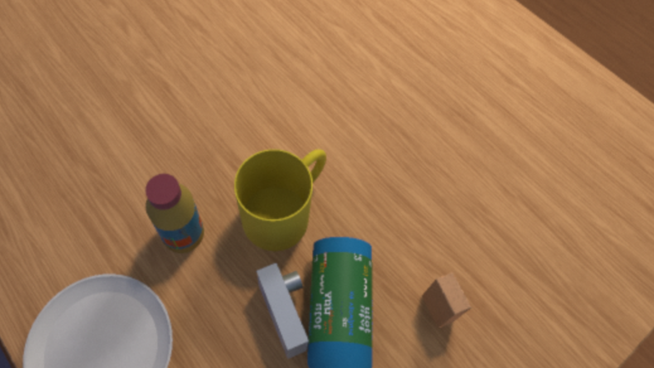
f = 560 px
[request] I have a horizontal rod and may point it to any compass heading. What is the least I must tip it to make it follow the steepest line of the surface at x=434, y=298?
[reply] 90 deg
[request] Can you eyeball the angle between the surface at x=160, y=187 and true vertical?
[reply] 90 deg
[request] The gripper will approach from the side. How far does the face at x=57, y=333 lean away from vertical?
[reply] 89 deg
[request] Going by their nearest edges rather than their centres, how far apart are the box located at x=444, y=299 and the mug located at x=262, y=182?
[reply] 13 cm
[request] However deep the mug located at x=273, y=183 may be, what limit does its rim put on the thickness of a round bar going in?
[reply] 7 cm
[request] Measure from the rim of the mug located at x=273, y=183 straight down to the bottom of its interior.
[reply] 8 cm
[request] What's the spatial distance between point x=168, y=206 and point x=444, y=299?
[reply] 26 cm
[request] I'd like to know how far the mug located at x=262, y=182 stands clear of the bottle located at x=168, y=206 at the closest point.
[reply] 4 cm
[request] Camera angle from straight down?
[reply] 25 deg
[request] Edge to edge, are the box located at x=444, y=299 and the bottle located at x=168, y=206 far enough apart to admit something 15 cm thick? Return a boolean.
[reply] true
